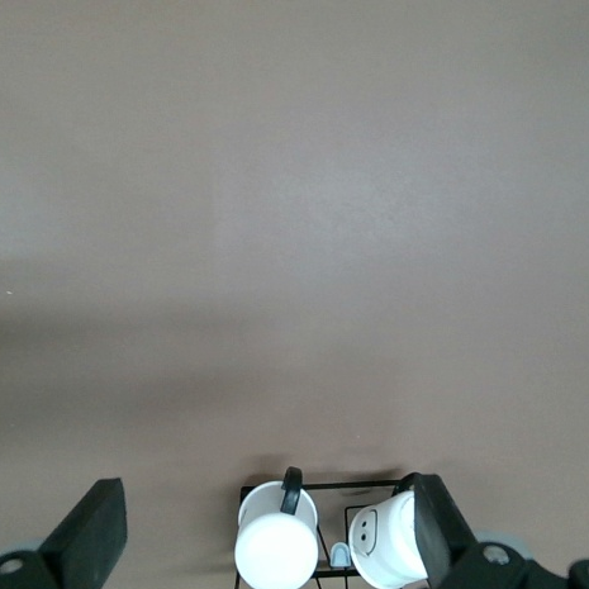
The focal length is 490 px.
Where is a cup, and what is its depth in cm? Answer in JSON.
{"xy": [276, 544], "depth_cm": 50.2}
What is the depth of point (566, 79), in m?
0.60
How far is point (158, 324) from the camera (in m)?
0.62
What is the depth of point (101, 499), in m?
0.13
